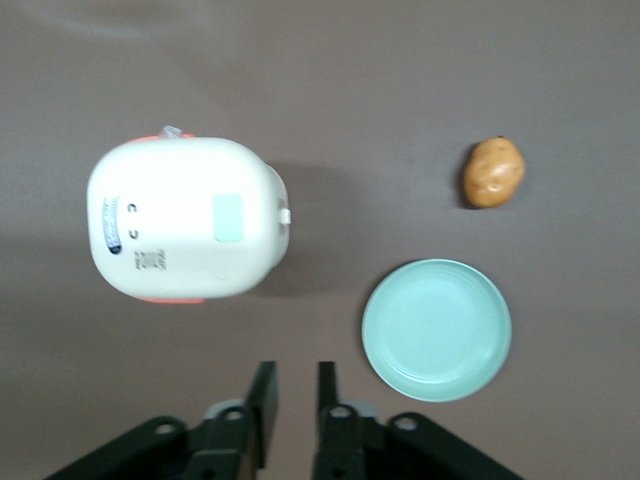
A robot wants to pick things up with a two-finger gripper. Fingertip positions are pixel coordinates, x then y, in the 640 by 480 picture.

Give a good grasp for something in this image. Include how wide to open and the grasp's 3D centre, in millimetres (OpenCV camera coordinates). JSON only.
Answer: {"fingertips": [[461, 160], [519, 188]], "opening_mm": 86, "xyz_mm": [221, -89, 511]}

